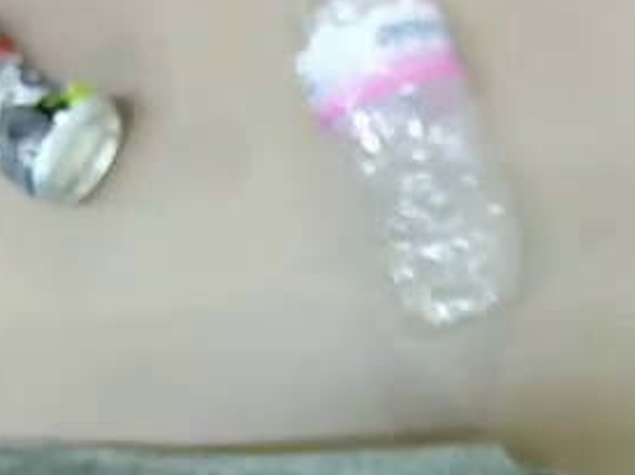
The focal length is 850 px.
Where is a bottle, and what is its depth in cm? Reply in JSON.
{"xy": [383, 79], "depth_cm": 27.5}
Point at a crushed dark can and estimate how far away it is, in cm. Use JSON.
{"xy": [54, 135], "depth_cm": 31.2}
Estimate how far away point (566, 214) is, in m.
0.311
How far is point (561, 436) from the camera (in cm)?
31.4
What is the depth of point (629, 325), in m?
0.306
